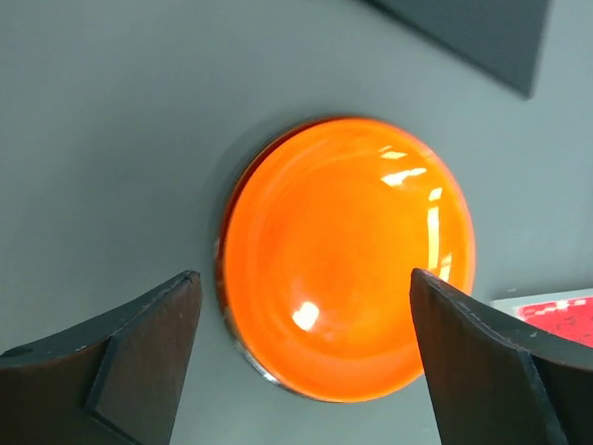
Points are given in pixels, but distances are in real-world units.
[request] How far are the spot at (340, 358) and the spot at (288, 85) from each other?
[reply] 15.4 cm
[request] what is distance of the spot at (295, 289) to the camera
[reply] 20.7 cm
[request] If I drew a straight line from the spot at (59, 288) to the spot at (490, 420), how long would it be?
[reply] 18.1 cm
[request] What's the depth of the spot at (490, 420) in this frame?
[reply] 8.2 cm
